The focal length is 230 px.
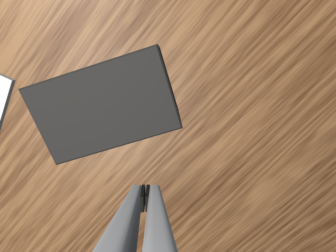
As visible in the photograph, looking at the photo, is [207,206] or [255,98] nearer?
[255,98]

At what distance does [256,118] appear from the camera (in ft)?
0.513

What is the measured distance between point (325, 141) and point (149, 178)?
0.130m

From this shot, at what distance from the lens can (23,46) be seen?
0.141m

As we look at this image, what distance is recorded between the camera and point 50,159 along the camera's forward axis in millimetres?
164

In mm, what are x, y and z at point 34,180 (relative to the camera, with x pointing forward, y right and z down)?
(169, -100, 41)

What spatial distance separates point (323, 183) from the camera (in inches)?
6.79

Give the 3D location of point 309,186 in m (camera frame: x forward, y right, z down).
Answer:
(0.173, 0.109, 0.046)

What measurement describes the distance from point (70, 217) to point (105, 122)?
11.2 centimetres

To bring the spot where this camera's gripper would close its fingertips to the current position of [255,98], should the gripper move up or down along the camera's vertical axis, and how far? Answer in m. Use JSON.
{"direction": "up", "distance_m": 0.061}

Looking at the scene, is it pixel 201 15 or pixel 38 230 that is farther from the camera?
pixel 38 230

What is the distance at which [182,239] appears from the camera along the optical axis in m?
0.186

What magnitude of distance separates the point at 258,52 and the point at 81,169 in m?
0.146

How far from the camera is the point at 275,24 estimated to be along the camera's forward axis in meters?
0.139

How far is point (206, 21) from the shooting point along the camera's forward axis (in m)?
0.138

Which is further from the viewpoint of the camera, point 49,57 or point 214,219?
point 214,219

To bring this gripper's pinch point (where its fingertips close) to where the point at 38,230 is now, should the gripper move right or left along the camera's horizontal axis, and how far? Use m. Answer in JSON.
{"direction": "left", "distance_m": 0.090}

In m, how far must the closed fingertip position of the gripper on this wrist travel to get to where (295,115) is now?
0.114

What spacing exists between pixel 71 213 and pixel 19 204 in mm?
40

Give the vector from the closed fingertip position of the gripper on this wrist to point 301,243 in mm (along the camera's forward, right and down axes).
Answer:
(43, 125, 55)

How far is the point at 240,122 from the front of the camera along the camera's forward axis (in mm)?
157

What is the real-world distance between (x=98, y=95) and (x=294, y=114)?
0.130m

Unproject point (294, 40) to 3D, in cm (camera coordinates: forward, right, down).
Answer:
(14.2, 7.9, -5.3)

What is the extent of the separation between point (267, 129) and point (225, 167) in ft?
0.133

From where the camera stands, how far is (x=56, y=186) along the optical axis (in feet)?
0.559
